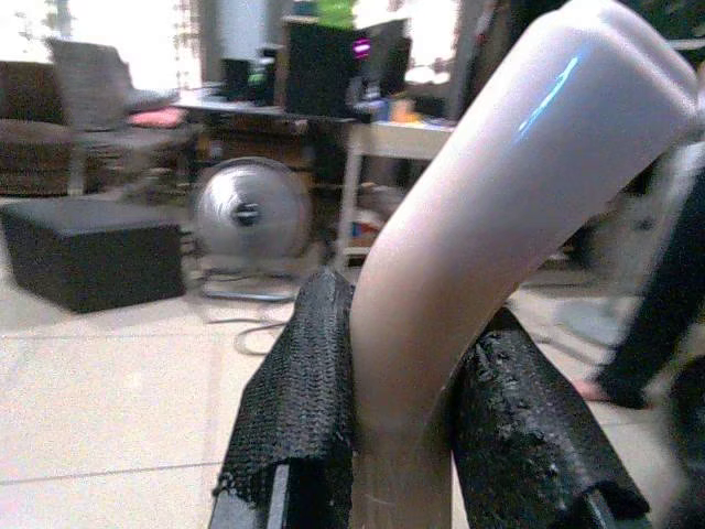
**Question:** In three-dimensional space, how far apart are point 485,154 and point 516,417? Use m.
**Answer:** 0.035 metres

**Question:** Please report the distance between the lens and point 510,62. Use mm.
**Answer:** 69 millimetres

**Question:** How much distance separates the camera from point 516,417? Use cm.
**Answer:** 5.7 centimetres

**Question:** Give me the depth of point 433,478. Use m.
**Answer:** 0.077 metres

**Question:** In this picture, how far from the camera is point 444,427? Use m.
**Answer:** 0.073 metres

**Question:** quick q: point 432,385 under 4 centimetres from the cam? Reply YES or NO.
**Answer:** NO

